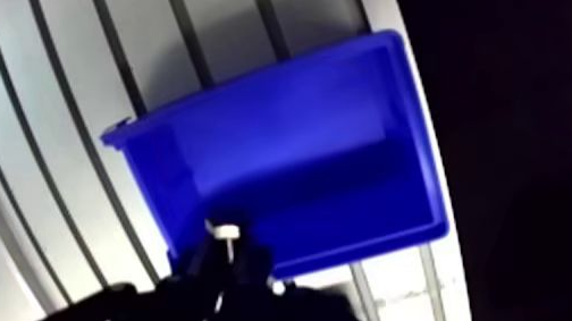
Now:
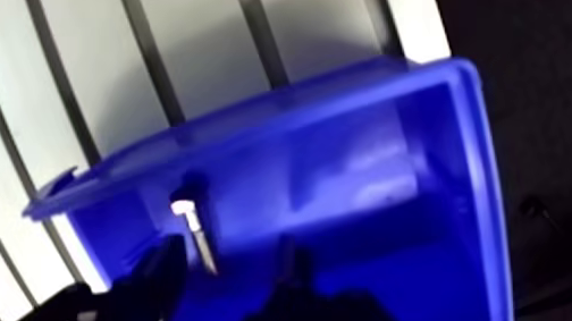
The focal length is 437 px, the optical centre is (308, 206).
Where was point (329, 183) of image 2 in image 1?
[319, 128]
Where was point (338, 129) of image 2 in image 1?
[325, 89]
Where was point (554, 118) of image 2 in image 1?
[549, 110]
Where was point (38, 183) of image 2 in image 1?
[95, 136]
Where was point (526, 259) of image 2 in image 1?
[523, 245]
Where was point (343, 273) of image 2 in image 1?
[329, 198]
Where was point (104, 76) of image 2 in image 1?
[153, 50]
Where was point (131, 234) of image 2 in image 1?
[169, 167]
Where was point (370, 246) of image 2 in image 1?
[350, 178]
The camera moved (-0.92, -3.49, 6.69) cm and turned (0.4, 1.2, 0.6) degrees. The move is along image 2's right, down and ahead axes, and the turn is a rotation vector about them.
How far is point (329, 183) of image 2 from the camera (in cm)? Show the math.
Same point in image 1: (319, 128)
Lens distortion: small
With the camera's turn undone = (319, 128) rotated by (-0.4, -1.2, -0.6) degrees = (309, 131)
Parallax in y = 131 - 183 = -52 px
Pixels from centre = 131 - 206 = -75 px
Depth = (focal length · move down - pixels from centre · move ahead) / parallax = (437 · (-3.49) - (-75) · 6.69) / (-52) = (-1525.13 - (-501.75)) / (-52) = -1023.38 / (-52) = 19.7 cm
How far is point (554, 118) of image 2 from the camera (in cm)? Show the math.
Same point in image 1: (549, 110)
Lens distortion: too large to triangulate
Depth ≈ 104.7 cm
